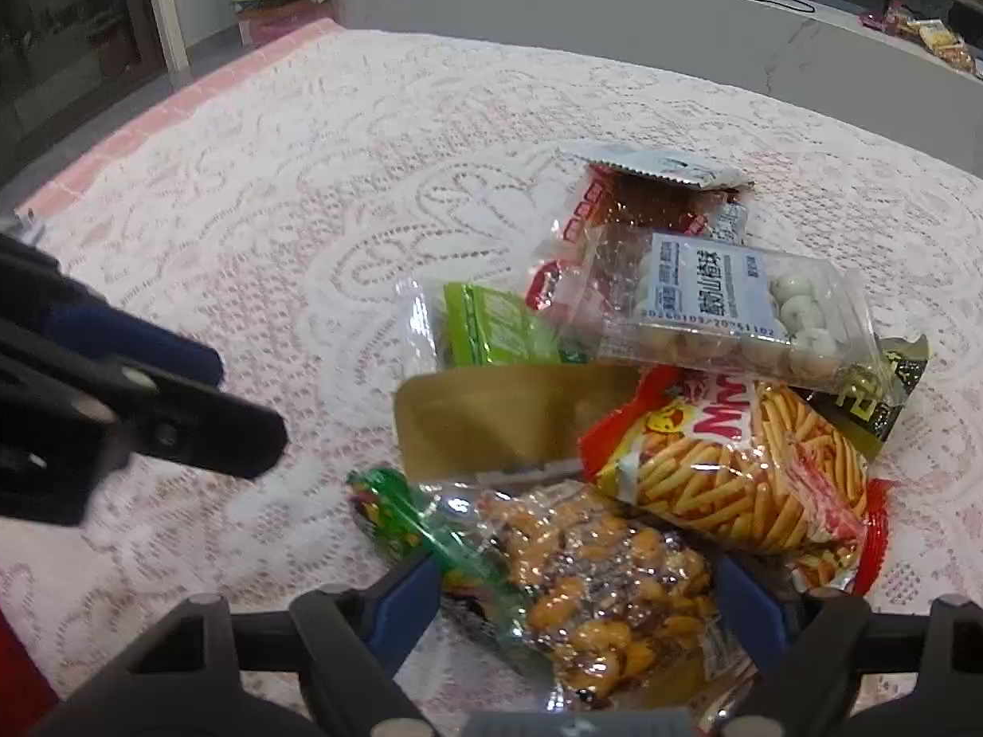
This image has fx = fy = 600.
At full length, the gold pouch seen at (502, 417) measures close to 7 cm.
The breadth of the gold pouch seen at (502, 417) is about 3 cm.
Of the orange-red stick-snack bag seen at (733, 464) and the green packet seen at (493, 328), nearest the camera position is the orange-red stick-snack bag.
